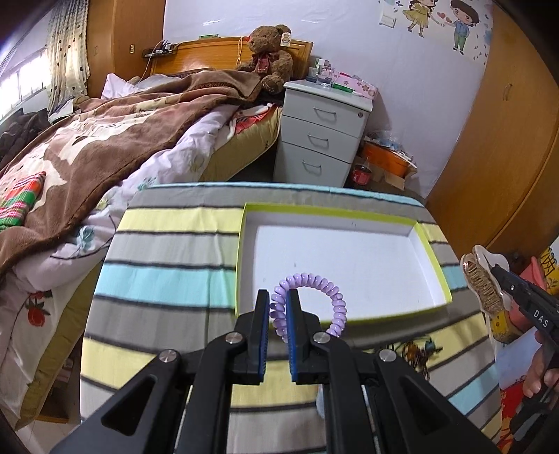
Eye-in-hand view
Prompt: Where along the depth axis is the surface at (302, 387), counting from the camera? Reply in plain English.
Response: The camera is 0.170 metres from the surface at (302, 387).

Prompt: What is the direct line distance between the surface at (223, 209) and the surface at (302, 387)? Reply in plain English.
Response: About 0.250 metres.

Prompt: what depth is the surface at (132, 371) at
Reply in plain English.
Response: Estimated at 0.148 metres.

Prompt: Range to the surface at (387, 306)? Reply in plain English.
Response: The surface at (387, 306) sits about 0.235 metres away.

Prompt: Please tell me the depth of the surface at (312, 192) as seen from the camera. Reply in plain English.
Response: Close to 0.359 metres.

